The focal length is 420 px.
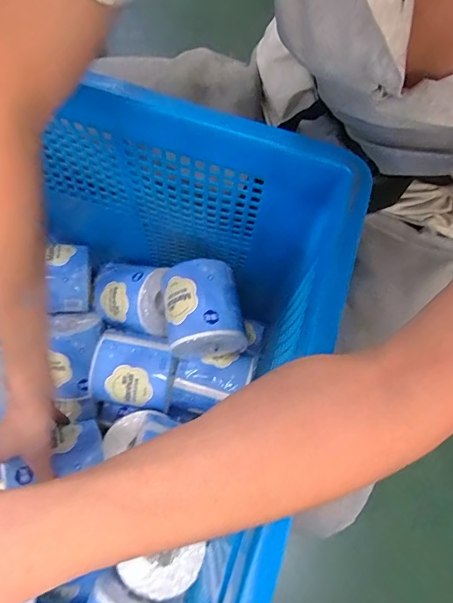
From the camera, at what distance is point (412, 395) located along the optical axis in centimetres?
22.8

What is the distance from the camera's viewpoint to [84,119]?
1.263 ft

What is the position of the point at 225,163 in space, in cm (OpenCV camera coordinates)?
(-0.1, -12.6, 38.6)

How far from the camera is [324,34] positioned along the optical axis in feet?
0.87

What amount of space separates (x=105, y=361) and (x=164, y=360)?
0.261 feet

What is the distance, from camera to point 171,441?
0.769 feet

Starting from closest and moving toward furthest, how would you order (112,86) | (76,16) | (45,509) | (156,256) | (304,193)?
1. (45,509)
2. (76,16)
3. (112,86)
4. (304,193)
5. (156,256)

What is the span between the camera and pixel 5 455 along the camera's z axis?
1.478 feet

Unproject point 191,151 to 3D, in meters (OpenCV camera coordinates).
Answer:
(-0.032, -0.137, 0.385)

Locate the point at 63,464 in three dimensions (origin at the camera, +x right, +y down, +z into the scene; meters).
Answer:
(-0.182, 0.182, 0.470)

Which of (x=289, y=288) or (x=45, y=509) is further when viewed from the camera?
(x=289, y=288)

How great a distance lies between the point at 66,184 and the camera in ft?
1.67

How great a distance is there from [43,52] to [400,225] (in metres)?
0.39

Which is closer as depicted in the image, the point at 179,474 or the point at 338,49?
the point at 179,474

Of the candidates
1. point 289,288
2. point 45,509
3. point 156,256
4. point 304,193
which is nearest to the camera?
point 45,509

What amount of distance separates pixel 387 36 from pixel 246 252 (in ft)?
1.12

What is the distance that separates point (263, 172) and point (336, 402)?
232mm

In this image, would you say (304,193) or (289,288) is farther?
(289,288)

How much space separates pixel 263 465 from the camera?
21.9cm

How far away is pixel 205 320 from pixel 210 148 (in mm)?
219

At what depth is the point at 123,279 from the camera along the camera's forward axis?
2.020ft

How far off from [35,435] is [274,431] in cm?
30.2

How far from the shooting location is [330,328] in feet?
1.01
